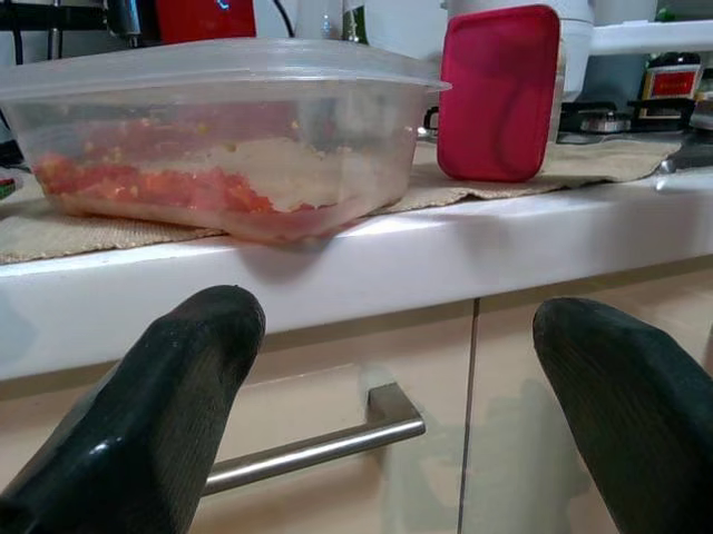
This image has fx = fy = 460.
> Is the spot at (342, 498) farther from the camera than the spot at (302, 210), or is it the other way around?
spot at (342, 498)
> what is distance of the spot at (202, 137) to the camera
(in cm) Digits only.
14.6
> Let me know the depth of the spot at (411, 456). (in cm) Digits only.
25.0
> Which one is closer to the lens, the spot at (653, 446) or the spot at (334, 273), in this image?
spot at (653, 446)
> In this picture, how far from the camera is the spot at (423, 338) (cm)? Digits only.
22.4
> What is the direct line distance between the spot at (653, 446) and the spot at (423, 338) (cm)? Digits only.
16.0
